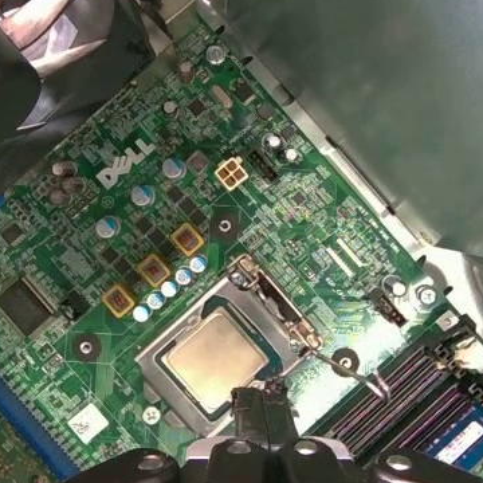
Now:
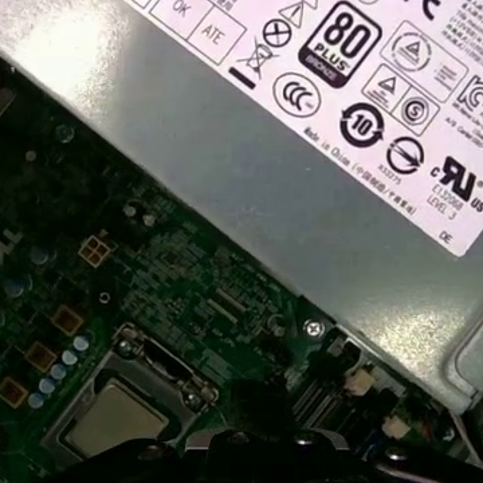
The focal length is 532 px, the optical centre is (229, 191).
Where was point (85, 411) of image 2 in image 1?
[187, 334]
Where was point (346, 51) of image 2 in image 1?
out of view
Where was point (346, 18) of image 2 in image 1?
out of view
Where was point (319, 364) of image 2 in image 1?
[426, 333]
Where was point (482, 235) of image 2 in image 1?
out of view
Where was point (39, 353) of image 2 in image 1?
[153, 267]
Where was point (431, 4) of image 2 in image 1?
out of view
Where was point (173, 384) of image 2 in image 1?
[281, 324]
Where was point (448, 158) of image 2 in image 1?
out of view
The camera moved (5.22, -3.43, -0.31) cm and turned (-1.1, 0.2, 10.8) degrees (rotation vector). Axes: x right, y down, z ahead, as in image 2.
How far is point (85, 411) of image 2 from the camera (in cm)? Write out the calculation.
Match in image 1: (187, 334)
Lens distortion: small
Without the rotation = (187, 334) rotated by (1.1, -0.2, -10.8) degrees = (212, 329)
Disparity in x = 212 - 85 = 127 px
Pixels from centre = 212 - 229 = -17 px
Depth = (focal length * move right - pixels from centre * move ahead) / disparity = (532 * 5.22 - (-17) * (-0.31)) / 127 = (2777.04 - 5.27) / 127 = 2771.77 / 127 = 21.8 cm
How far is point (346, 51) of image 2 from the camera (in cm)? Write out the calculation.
Match in image 1: out of view, so can't triangulate
Estimated depth: about 8.3 cm
